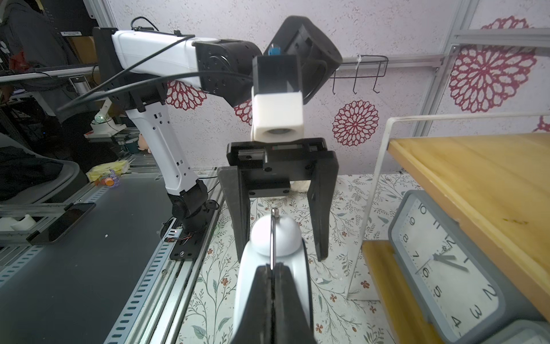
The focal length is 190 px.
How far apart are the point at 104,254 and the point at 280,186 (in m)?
0.59

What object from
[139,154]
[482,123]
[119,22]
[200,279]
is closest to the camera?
[200,279]

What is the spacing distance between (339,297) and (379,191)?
1.313ft

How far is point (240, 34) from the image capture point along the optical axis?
1.980 feet

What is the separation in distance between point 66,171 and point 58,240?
0.60 metres

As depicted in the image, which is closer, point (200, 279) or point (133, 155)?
point (200, 279)

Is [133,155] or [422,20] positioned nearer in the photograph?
[422,20]

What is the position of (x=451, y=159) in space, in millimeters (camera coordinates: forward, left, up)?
(190, -177, 8)

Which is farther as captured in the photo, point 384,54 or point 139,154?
point 139,154

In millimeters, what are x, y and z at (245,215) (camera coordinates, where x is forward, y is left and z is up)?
(177, 25, -40)

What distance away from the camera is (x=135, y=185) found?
0.77m

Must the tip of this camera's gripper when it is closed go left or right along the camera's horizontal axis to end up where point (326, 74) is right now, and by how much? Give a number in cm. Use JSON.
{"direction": "right", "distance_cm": 5.7}

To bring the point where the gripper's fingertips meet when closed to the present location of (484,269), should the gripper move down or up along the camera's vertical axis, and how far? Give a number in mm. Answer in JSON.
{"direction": "down", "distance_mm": 36}

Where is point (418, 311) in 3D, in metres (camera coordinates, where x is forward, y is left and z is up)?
(0.240, -0.183, -0.167)

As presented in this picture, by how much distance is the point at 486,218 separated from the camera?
0.424ft

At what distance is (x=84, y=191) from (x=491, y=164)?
111.4 cm

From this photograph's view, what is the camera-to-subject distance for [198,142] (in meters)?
0.80

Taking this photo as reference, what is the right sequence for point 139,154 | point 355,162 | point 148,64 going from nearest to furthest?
point 148,64 → point 355,162 → point 139,154

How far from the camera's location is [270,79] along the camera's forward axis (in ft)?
0.38

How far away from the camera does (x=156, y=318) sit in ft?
1.28

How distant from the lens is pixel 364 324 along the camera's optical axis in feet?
1.20

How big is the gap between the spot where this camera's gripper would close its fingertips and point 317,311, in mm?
376

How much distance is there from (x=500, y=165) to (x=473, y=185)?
54 mm

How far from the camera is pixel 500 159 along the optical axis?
7.28 inches

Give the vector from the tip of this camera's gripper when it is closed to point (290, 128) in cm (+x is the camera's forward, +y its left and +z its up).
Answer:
(1.9, -1.0, 7.3)

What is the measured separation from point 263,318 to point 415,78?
0.82 metres

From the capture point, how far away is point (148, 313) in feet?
1.30
